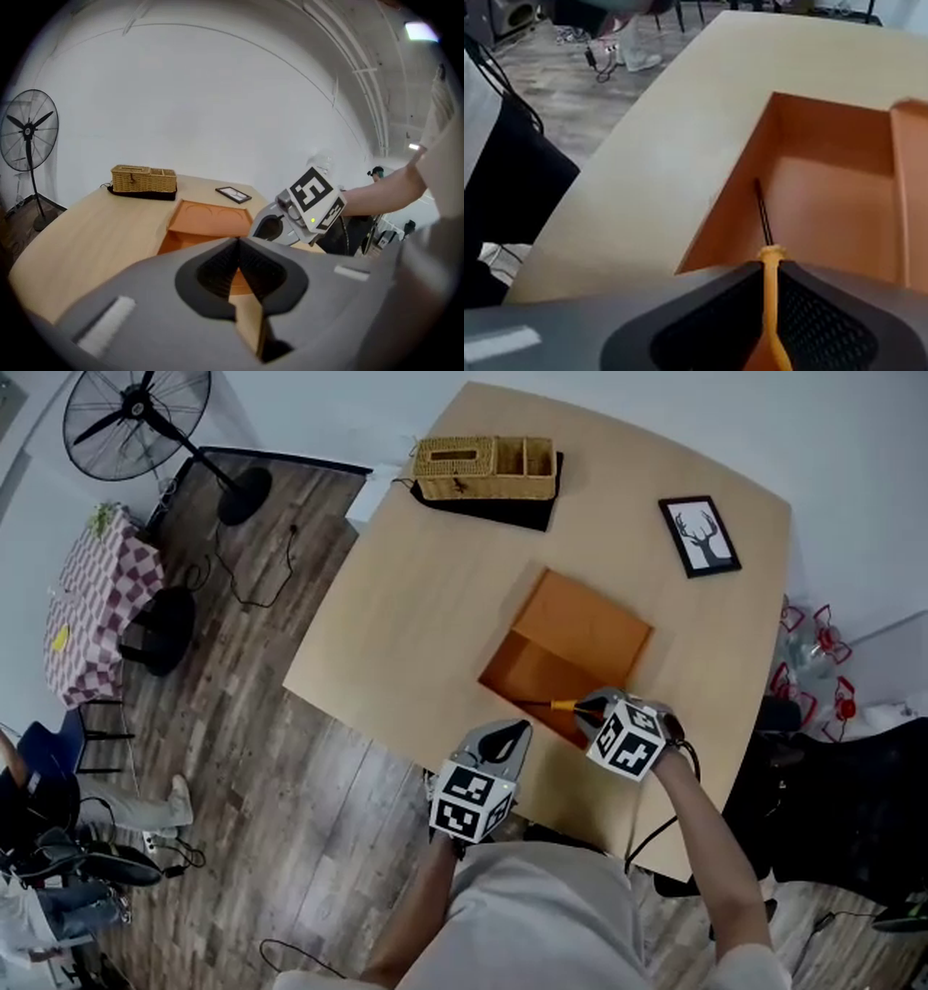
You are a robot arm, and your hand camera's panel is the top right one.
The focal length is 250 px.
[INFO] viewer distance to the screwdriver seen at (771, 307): 10.3 centimetres.
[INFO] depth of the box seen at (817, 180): 21.9 centimetres.
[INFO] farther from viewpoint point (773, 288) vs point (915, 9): Point (915, 9).
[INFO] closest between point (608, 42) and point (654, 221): Point (654, 221).
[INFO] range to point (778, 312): 10.1 centimetres.
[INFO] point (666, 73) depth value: 39.2 centimetres.
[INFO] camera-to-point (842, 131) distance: 21.4 centimetres.
